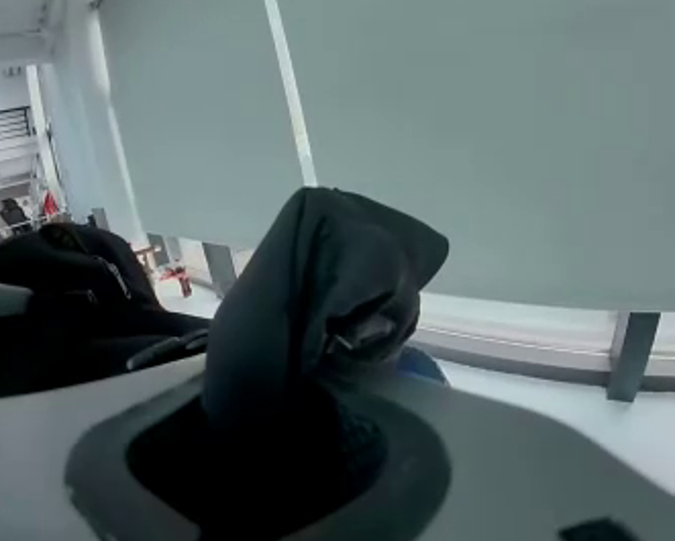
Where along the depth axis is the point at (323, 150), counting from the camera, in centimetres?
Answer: Roughly 79.8 cm.
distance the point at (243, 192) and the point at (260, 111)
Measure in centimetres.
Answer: Roughly 32.2 cm.
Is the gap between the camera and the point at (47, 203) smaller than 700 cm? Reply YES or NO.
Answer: YES.
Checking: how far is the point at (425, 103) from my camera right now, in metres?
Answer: Roughly 0.600 m.
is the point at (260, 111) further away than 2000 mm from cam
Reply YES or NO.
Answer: NO.
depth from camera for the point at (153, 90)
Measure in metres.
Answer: Roughly 1.164 m.
